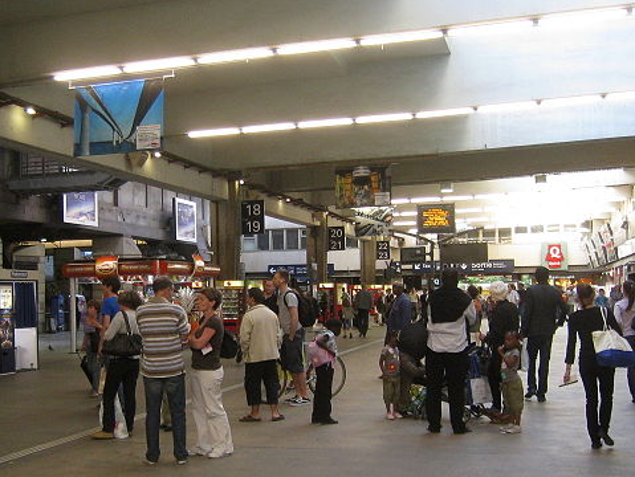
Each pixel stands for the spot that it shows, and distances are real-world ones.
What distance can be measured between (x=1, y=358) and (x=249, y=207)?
1199cm

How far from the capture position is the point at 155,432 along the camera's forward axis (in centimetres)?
772

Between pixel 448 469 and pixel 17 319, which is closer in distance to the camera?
pixel 448 469

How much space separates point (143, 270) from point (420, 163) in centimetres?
1018

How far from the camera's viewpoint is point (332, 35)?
13.8m

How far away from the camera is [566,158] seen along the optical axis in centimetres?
2669

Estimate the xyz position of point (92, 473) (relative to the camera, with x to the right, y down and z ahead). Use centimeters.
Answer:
(-196, 205, 739)

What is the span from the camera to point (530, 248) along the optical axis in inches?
2515

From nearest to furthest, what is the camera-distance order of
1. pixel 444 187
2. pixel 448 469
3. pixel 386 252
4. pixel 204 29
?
pixel 448 469
pixel 204 29
pixel 444 187
pixel 386 252

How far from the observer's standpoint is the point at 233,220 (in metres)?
27.2

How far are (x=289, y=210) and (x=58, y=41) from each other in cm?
2049

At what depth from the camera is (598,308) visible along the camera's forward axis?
28.2 feet

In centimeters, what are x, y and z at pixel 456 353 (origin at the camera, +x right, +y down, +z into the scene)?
(145, 120, 907)

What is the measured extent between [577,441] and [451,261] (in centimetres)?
4362

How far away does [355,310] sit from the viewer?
32.0 metres

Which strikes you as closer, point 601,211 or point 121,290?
point 121,290

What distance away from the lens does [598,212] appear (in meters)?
48.7

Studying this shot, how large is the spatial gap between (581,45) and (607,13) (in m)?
4.98

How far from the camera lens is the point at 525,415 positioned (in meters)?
10.6

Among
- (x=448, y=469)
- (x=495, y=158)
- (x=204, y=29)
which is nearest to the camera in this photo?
(x=448, y=469)

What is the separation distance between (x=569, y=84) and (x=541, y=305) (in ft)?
24.7

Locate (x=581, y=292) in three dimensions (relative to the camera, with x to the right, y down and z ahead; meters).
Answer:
(2.61, 0.53, 8.69)

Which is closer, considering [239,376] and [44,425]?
[44,425]
